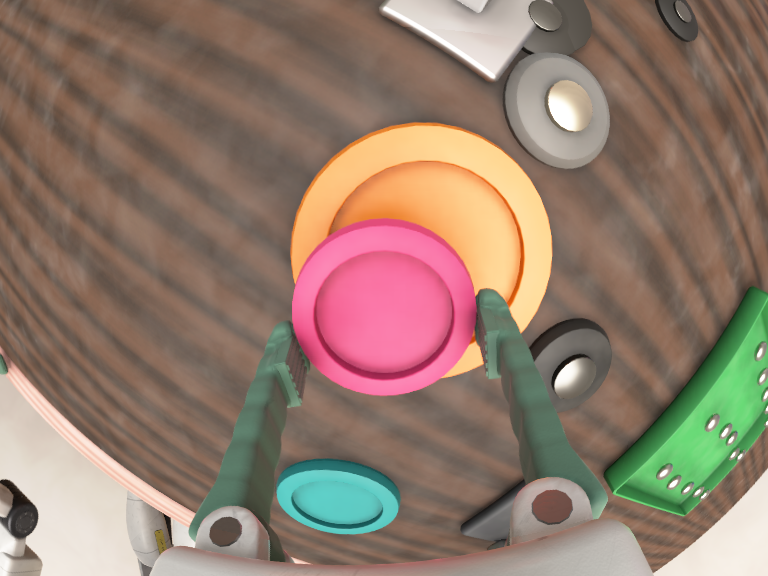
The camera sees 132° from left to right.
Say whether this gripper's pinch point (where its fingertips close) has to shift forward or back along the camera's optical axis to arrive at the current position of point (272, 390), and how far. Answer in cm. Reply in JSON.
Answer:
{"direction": "back", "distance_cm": 4.9}

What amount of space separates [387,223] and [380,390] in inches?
3.48

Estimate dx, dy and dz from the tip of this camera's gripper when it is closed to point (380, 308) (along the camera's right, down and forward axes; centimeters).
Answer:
(-0.4, -1.4, -0.9)

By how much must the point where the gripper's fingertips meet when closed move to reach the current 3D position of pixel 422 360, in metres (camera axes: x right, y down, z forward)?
(0.019, 0.015, 0.001)

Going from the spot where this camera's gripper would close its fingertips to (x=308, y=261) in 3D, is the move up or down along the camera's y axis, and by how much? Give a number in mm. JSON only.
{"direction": "up", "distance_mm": 37}

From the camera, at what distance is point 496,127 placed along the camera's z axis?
0.19 meters

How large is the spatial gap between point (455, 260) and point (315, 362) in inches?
3.48

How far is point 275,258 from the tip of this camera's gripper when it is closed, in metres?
0.10

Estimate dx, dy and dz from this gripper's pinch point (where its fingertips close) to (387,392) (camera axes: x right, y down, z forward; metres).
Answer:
(0.000, 0.032, 0.000)

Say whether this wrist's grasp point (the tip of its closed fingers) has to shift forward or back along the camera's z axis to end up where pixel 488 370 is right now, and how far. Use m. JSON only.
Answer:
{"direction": "back", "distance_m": 0.035}

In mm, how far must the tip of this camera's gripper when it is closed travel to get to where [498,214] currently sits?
104

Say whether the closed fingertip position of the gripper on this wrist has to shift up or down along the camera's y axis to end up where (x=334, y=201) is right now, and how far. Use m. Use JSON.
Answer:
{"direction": "up", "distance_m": 0.076}

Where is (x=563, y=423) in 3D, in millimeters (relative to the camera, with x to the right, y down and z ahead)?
(173, 130, 269)

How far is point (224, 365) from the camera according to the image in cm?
25.0

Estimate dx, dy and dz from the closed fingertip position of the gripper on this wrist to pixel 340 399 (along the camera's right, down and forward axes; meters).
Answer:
(-0.037, 0.066, 0.083)

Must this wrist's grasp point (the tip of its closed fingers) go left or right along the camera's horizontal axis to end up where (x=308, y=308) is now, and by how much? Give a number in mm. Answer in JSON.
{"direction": "left", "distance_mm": 39}

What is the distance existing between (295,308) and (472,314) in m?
0.09

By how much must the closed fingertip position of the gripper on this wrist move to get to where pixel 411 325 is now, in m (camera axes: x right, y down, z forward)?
(0.012, -0.005, -0.006)

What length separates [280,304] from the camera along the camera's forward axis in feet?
0.76

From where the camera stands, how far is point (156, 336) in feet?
0.80
